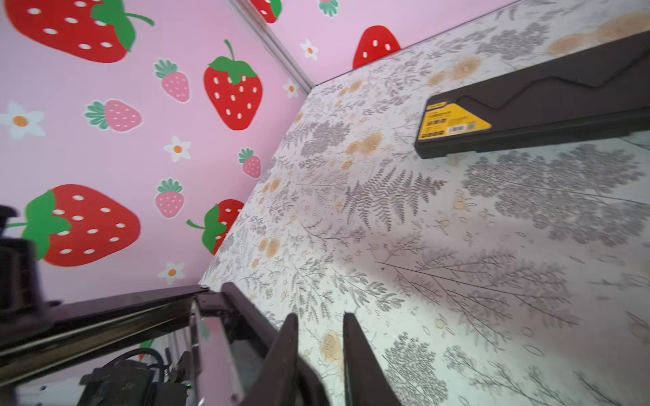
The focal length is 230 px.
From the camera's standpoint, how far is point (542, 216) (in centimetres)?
20.0

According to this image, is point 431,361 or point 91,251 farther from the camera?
point 91,251

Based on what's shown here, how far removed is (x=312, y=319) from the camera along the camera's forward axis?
0.311 meters

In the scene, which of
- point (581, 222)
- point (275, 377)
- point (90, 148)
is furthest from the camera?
point (90, 148)

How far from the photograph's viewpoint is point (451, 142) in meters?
0.273

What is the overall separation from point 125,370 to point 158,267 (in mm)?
319

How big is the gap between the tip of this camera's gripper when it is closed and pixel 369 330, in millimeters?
188

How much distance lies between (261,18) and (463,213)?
73.2 cm

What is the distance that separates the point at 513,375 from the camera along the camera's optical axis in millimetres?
167

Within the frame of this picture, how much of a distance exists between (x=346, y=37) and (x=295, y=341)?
26.17 inches

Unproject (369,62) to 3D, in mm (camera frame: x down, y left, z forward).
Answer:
(-337, -130, 609)

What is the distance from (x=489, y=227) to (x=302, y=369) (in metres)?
0.225

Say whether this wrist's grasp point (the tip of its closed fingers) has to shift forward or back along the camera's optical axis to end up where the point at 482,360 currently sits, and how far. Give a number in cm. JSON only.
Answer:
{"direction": "forward", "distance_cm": 8.7}

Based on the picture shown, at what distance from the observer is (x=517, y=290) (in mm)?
188

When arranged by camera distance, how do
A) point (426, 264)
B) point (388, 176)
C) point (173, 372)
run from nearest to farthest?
point (426, 264) → point (388, 176) → point (173, 372)

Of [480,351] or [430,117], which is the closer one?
[480,351]

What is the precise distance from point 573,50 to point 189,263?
32.77 inches

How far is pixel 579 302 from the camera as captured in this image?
0.163m

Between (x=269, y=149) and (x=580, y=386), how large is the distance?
2.442ft

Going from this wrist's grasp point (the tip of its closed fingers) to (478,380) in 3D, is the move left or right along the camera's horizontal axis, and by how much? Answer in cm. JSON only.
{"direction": "right", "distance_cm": 12.4}

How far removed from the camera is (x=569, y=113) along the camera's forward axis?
0.203 m

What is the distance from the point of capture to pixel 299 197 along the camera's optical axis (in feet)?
1.583

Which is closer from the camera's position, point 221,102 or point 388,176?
point 388,176

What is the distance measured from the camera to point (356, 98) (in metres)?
0.527

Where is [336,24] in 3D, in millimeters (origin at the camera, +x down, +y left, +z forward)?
(-404, -37, 569)

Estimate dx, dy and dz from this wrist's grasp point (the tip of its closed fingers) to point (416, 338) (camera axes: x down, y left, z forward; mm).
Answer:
(77, -93, 124)

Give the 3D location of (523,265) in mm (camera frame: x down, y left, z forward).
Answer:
(54, -172, 193)
